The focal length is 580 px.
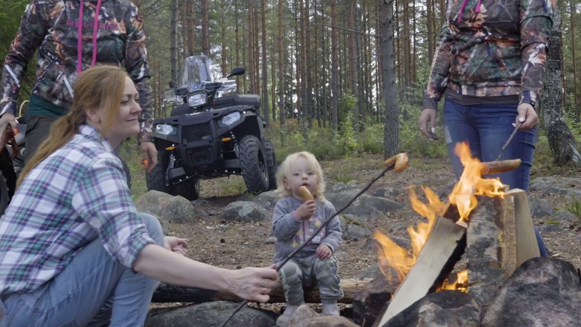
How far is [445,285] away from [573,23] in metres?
47.2

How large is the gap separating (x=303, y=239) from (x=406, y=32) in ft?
99.0

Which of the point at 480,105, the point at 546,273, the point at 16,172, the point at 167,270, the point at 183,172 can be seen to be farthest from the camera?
the point at 183,172

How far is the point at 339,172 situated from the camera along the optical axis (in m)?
12.0

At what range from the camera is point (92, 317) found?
2549 mm

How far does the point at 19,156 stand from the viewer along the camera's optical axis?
7.37 m

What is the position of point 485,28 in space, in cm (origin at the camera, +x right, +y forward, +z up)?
(104, 309, 72)

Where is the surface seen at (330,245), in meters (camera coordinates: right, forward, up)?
(0.24, 3.45, -0.49)

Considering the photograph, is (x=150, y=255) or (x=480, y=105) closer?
(x=150, y=255)

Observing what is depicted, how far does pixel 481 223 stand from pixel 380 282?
761 millimetres

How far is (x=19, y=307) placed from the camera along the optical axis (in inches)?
91.3

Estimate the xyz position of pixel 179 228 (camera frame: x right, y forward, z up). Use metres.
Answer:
(-1.38, 7.23, -0.81)

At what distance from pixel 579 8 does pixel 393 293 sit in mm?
43862

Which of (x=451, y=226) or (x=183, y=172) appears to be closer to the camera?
(x=451, y=226)

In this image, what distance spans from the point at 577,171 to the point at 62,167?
977cm

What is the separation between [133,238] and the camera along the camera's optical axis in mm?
2098

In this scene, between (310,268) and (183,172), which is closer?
(310,268)

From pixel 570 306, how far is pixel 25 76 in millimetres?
10485

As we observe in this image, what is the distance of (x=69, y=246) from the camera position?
2354 millimetres

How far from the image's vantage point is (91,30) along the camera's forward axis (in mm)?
3821

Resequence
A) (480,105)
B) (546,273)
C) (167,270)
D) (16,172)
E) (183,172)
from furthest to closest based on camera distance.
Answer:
(183,172) → (16,172) → (480,105) → (546,273) → (167,270)

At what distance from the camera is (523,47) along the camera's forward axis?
2992 mm

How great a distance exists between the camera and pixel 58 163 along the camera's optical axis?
2.26 metres
